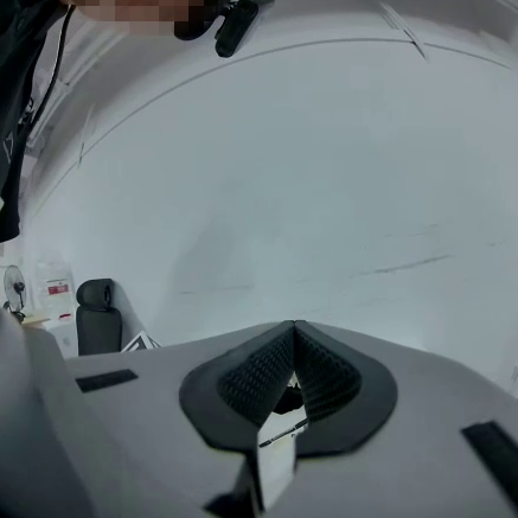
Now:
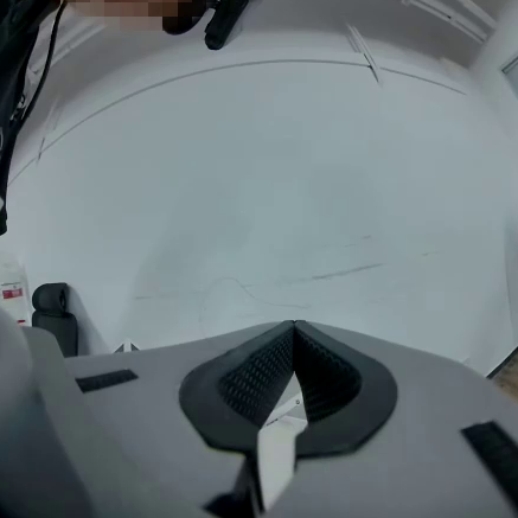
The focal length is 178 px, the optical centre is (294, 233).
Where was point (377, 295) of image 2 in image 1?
[443, 291]
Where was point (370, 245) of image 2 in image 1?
[437, 235]
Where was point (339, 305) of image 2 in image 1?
[403, 301]
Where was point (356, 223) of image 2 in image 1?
[421, 210]
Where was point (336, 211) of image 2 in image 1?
[399, 197]
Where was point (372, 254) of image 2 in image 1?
[439, 244]
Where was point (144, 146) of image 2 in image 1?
[186, 139]
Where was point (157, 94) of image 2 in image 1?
[194, 88]
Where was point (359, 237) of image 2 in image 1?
[425, 226]
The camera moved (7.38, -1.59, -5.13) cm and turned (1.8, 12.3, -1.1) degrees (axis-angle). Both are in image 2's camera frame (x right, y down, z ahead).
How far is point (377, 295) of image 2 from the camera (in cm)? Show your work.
Same point in image 1: (443, 291)
Lens distortion: too large to triangulate
Estimated depth ≈ 64.8 cm
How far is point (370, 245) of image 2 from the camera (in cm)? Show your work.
Same point in image 1: (437, 235)
Lens distortion: too large to triangulate
Estimated depth ≈ 66.7 cm
